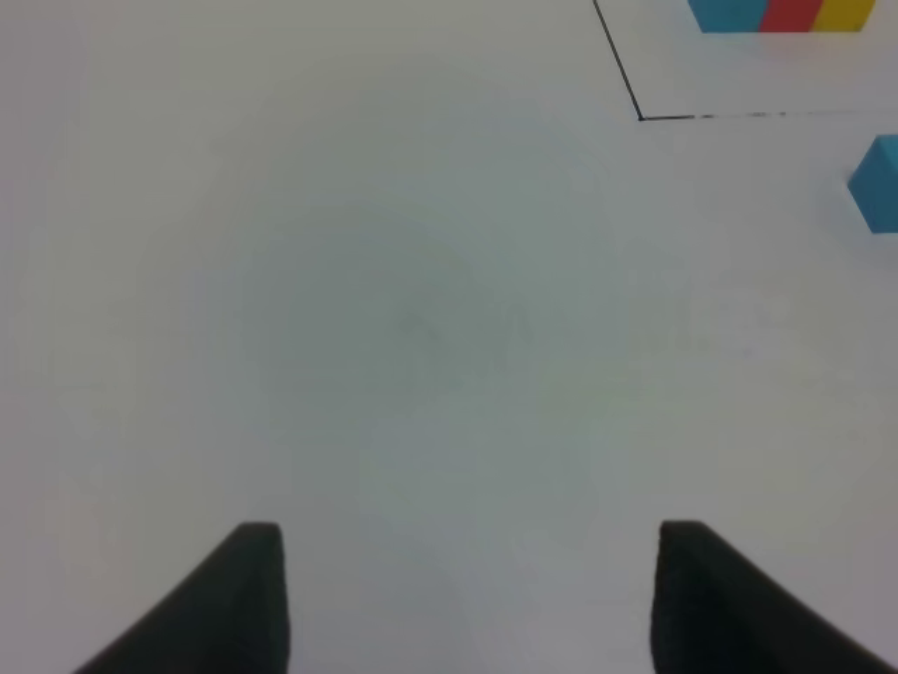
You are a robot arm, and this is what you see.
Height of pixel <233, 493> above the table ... 0 inches.
